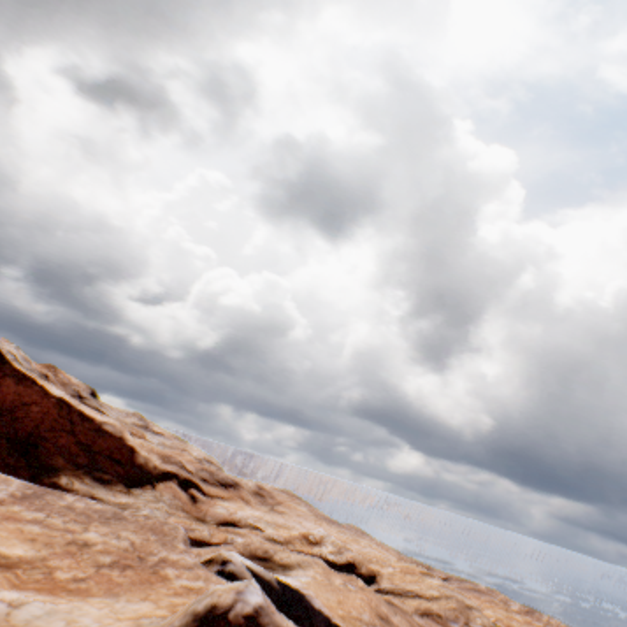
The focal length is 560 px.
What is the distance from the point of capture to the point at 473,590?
2236 inches

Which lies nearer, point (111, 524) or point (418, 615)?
point (111, 524)

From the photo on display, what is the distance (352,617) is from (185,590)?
769 cm

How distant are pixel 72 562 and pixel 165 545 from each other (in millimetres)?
4118

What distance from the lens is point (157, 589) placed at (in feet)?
72.8

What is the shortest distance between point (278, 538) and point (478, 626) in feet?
47.2

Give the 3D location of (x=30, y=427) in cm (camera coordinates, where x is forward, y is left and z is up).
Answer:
(4143, 1863, -764)

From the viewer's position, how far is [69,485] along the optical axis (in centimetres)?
3995

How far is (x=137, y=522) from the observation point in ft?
89.2

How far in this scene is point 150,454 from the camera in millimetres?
47603

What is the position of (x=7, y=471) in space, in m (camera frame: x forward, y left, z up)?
(38.39, 18.49, -9.72)

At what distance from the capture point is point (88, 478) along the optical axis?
42.0m

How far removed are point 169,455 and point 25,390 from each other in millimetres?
12483

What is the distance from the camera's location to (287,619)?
22328mm

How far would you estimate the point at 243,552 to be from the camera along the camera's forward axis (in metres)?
29.6

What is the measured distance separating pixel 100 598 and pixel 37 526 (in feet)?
18.0

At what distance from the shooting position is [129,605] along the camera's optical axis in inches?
810

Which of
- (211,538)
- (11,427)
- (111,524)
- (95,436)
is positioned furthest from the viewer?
(95,436)

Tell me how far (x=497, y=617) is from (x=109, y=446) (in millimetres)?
37162

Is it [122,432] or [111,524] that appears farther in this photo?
[122,432]

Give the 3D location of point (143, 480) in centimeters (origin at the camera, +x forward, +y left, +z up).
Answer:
(4547, 1239, -1255)

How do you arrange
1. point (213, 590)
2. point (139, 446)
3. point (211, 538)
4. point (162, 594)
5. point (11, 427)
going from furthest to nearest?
point (139, 446) → point (11, 427) → point (211, 538) → point (162, 594) → point (213, 590)

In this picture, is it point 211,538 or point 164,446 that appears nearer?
point 211,538
